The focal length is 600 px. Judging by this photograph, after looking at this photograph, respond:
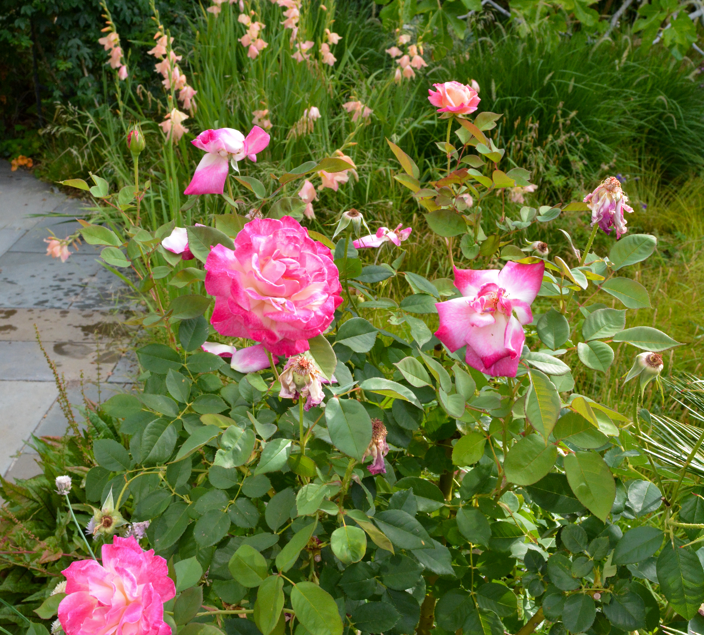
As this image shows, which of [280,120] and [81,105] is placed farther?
[81,105]

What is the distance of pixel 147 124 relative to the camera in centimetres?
399

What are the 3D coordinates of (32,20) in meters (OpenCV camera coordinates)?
(-2.39, -2.23, 4.48)

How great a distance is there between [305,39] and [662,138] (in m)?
2.56

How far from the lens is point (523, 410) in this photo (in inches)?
27.6

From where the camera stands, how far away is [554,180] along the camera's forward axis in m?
3.18

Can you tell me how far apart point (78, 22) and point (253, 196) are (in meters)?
2.73

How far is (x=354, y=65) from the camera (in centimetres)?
420

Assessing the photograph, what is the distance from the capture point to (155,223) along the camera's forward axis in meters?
2.28

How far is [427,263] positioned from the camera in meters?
2.78

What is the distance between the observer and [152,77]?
15.7 ft

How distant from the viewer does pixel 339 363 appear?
28.4 inches

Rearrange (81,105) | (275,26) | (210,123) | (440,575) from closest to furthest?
(440,575) < (210,123) < (275,26) < (81,105)

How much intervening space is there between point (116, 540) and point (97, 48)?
4.86 meters

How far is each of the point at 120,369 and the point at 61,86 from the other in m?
3.18

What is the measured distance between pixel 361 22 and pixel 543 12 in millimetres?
1580

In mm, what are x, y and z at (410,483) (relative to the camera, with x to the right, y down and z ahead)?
(78, 222, 798)

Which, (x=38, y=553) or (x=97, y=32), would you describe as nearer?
(x=38, y=553)

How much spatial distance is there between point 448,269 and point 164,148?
133cm

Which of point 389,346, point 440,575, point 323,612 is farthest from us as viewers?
point 389,346

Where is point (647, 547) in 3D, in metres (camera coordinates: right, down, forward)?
(0.33, 0.26, 0.67)

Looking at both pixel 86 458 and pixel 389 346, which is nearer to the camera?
pixel 389 346

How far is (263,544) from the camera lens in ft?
2.20
